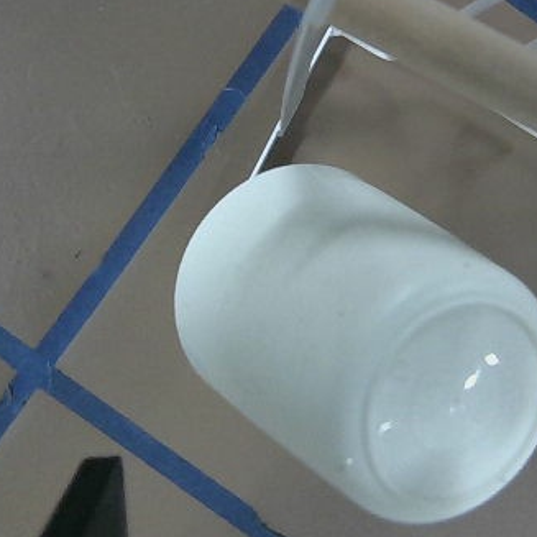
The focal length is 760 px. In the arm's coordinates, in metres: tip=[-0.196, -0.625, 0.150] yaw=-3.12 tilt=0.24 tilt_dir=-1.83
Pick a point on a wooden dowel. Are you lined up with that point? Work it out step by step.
Wooden dowel: pixel (436, 43)
Going straight down, the gripper lands at: (352, 472)
Gap right in the image ≈ 0.016 m
Gap up in the image ≈ 0.085 m
Image right, in the arm's axes = (cos(yaw), sin(yaw)) = (cos(-3.12), sin(-3.12)) = (-1.000, -0.022)
Image up, in the arm's axes = (-sin(yaw), cos(yaw)) = (0.022, -1.000)
Move = gap right * image right + gap up * image up = 0.016 * (-1.000, -0.022) + 0.085 * (0.022, -1.000) = (-0.014, -0.085) m
Target = tip + move = (-0.196, -0.625) + (-0.014, -0.085) = (-0.210, -0.710) m
Distance to move = sqrt((-0.014)^2 + (-0.085)^2) = 0.086 m
Lined up (within 0.02 m)? 0.086 >= 0.02, so no
